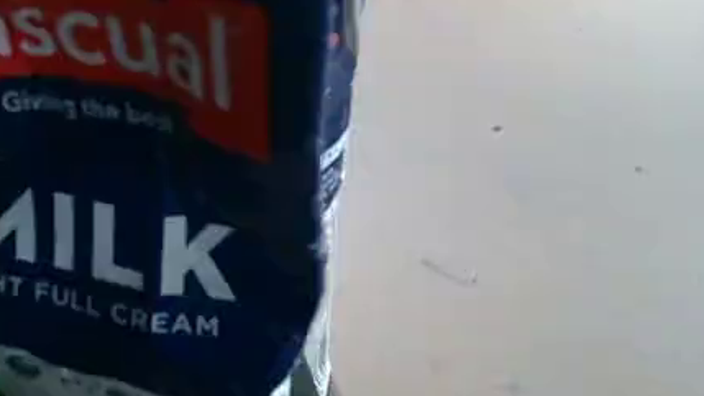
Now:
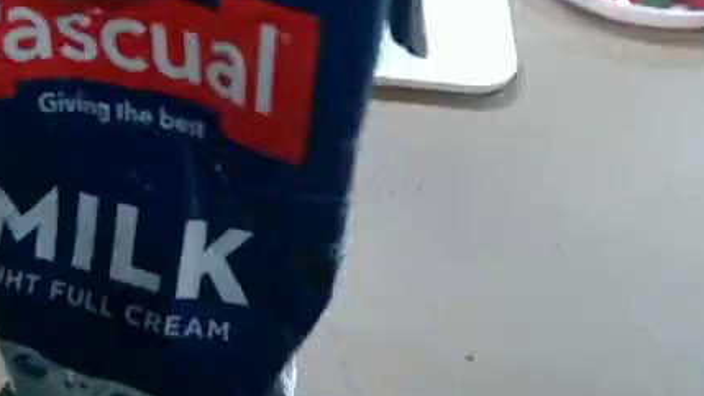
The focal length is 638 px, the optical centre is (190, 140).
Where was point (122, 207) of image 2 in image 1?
moved
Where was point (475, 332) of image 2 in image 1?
[492, 105]
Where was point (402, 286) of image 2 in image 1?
[412, 75]
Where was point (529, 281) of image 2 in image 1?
[545, 59]
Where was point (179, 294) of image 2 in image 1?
moved
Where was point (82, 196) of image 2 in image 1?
moved
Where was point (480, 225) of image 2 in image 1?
[488, 20]
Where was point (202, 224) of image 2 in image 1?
moved
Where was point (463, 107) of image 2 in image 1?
out of view
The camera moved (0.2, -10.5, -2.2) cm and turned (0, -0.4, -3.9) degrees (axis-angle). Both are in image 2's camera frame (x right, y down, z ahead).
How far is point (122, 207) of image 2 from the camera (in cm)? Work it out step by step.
In image 1: it moved, so can't triangulate
Depth by eye ≈ 8.7 cm
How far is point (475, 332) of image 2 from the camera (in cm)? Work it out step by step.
In image 1: (492, 105)
Lens distortion: small
Corrected for the turn = (492, 105) rotated by (0, 0.4, 3.9) degrees = (499, 126)
Shift in y = 126 - 332 = -206 px
Pixels from centre = 126 - 140 = -14 px
Depth = (focal length · move down - pixels from centre · move ahead) / shift = (638 · (-10.5) - (-14) · (-2.2)) / (-206) = (-6699 - 30.8) / (-206) = -6729.8 / (-206) = 32.7 cm
